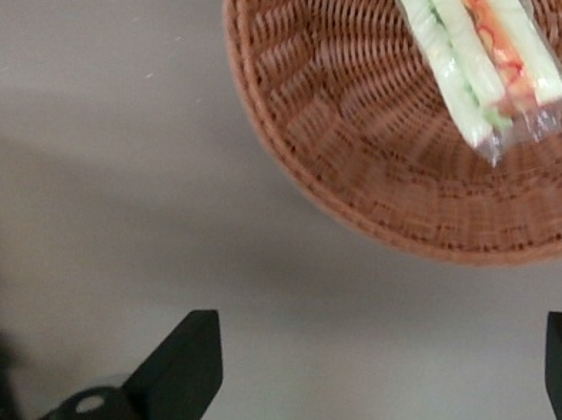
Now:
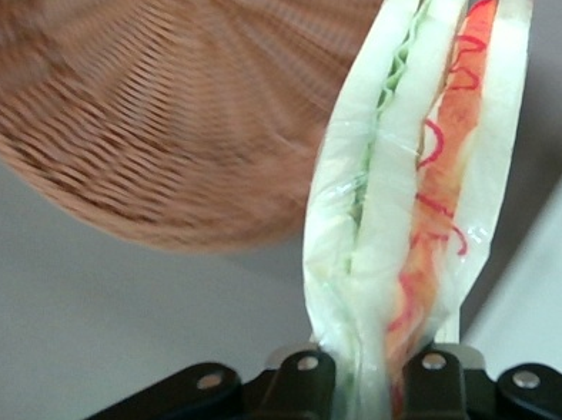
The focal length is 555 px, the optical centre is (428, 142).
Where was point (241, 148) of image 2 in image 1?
out of view
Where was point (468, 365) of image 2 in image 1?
on the gripper
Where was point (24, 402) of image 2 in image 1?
[412, 418]
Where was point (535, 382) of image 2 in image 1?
on the gripper
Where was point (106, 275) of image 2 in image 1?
[457, 299]
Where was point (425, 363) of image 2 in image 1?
on the gripper
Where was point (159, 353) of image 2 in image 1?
[519, 339]
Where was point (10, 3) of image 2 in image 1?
[331, 122]
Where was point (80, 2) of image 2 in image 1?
[386, 96]
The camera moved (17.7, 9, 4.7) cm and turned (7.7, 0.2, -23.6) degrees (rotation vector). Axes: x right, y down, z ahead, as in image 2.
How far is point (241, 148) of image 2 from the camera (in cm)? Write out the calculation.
Match in image 1: out of view, so can't triangulate
Depth ≈ 31.9 cm
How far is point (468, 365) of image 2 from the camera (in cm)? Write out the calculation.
Match in image 1: it moves with the camera, so can't triangulate
Depth ≈ 12.5 cm
